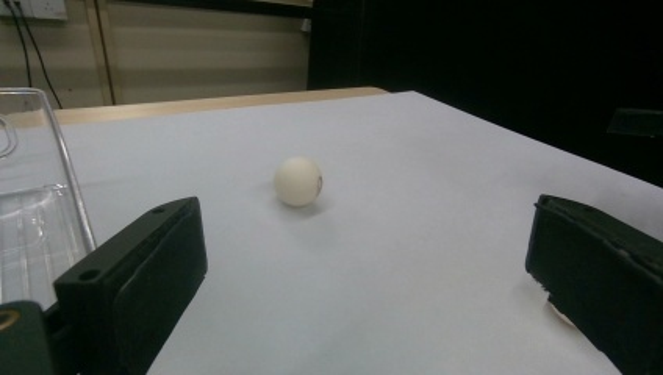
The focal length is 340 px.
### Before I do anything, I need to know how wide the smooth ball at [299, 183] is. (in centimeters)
The smooth ball at [299, 183] measures 3.8 centimeters across.

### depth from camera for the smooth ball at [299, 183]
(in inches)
In this image, the depth of the smooth ball at [299, 183] is roughly 10.3 inches.

